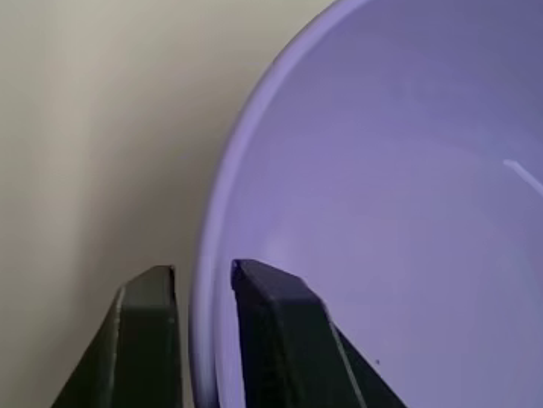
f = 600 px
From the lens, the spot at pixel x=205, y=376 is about 8.0 cm away.
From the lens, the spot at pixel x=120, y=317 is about 7.1 cm away.
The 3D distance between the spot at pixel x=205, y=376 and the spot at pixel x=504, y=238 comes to 9.6 cm.
